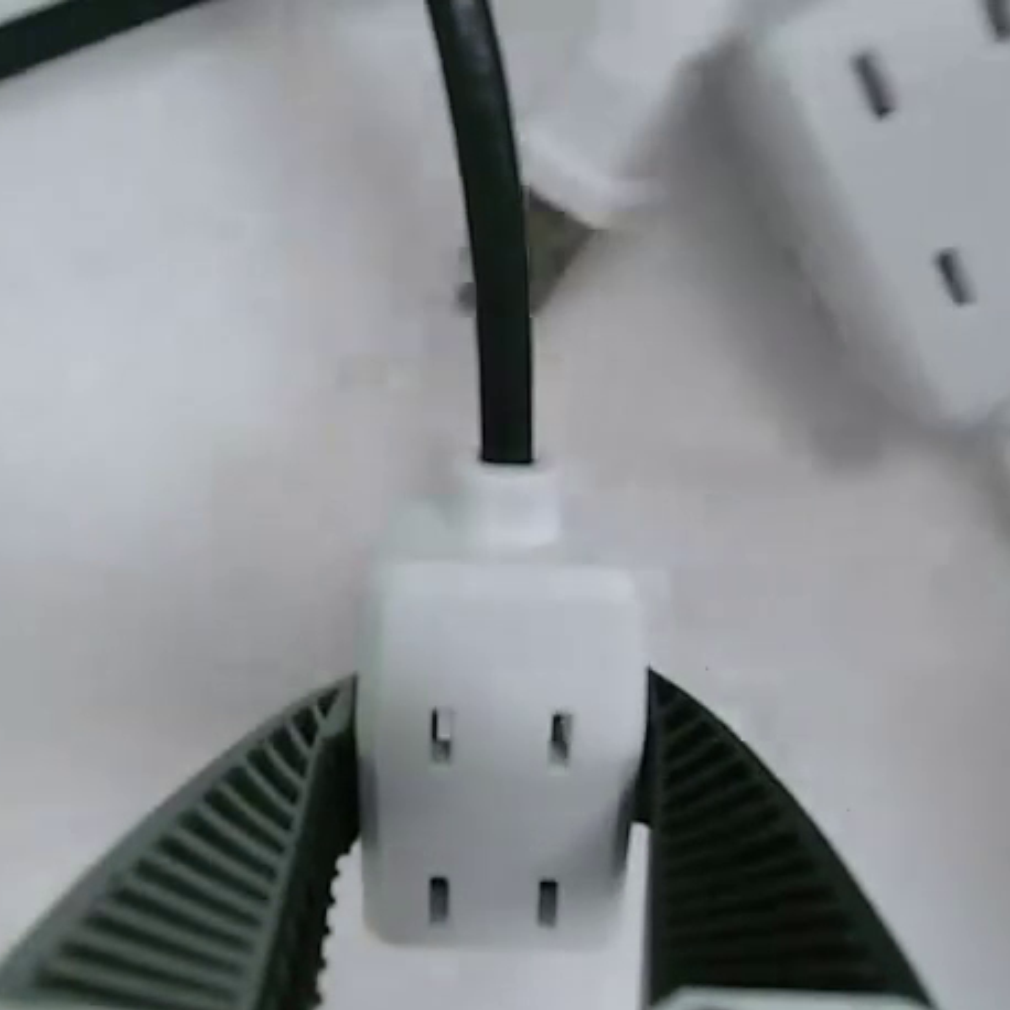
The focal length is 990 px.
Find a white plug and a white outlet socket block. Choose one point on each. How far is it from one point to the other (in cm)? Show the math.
White plug: at (499, 700), depth ≈ 10.3 cm
White outlet socket block: at (947, 148), depth ≈ 9.4 cm
Difference in the image plane ≈ 6.8 cm
Depth difference = 10.3 - 9.4 = 0.9 cm
Distance = √(difference in the image plane² + depth difference²) = √(6.8² + 0.9²) = 6.9 cm
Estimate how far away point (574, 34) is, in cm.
10.8
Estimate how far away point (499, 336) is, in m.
0.092
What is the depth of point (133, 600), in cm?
13.8
